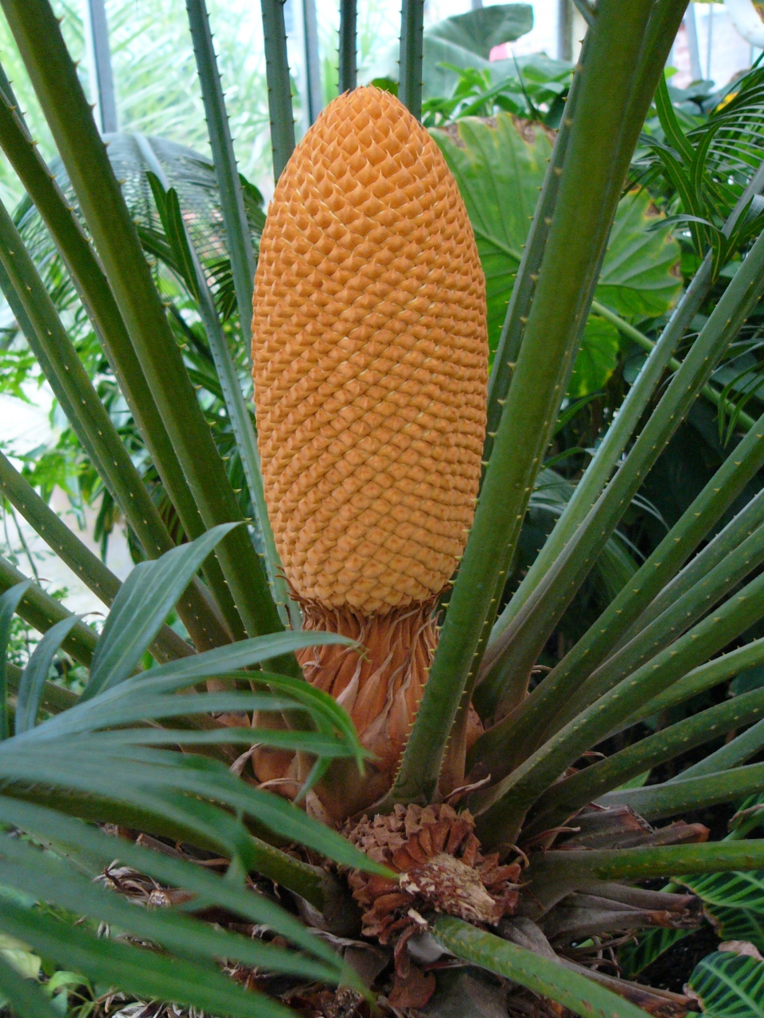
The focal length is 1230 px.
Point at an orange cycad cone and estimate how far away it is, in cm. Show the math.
Pixel: (370, 403)
Edge pixels: (364, 87), (370, 800)
Size in pixels = sqrt((370 - 364)**2 + (800 - 87)**2) = 713 px
Actual size ~ 52.2 cm
Depth = focal length * actual size / size in pixels = 1230 * 52.2 / 713 = 90.1 cm
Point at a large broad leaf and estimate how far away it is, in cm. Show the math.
Pixel: (508, 221)
Edge pixels: (434, 130), (658, 315)
Size in pixels = sqrt((658 - 434)**2 + (315 - 130)**2) = 291 px
Actual size ~ 34.7 cm
Depth = focal length * actual size / size in pixels = 1230 * 34.7 / 291 = 146.7 cm
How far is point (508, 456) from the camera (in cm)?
75.5
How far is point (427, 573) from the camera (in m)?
0.944
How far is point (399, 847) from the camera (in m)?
0.892
